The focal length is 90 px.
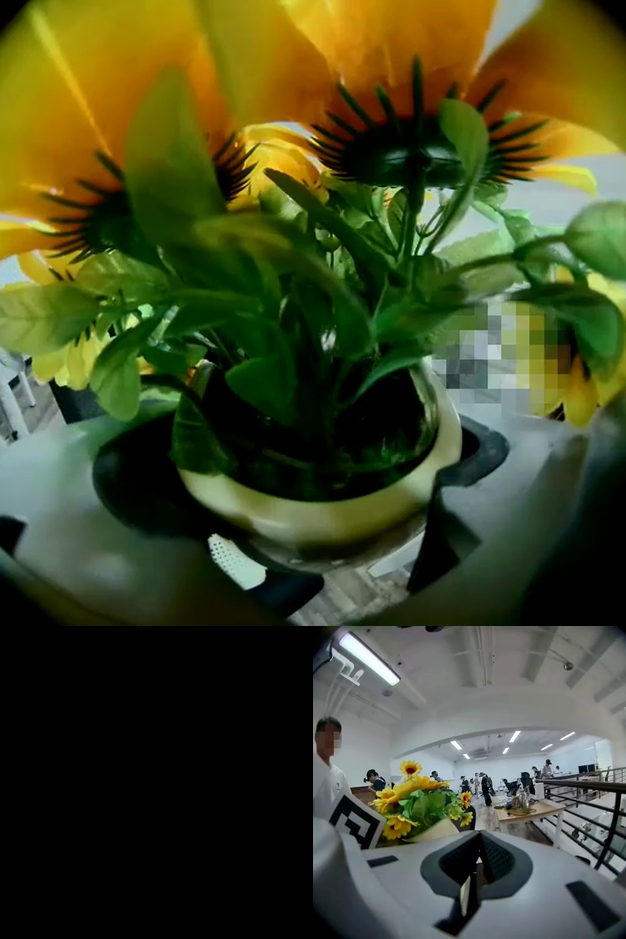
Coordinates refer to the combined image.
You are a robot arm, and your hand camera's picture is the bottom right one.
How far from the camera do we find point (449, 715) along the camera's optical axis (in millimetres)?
1888

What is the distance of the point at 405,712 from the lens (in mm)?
2047

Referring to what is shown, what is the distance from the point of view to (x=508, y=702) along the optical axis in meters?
1.643

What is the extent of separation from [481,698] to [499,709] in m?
0.500

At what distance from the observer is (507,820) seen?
0.828m

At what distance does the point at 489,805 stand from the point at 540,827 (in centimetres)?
245.4

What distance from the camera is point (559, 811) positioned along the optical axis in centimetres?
73.1

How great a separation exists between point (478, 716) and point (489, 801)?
305.1 centimetres

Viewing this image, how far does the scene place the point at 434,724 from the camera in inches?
76.93

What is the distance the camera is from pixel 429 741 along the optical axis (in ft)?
6.516

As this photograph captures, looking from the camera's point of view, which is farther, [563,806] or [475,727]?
[475,727]

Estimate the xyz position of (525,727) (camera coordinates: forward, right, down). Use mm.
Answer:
(1634, 1193, -1213)

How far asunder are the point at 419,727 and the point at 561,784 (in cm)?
309.0

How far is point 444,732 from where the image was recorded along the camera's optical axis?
1919 millimetres

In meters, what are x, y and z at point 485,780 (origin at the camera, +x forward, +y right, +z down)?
(3.528, 0.600, -0.083)

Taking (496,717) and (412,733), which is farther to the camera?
(412,733)

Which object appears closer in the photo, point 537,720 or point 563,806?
point 563,806
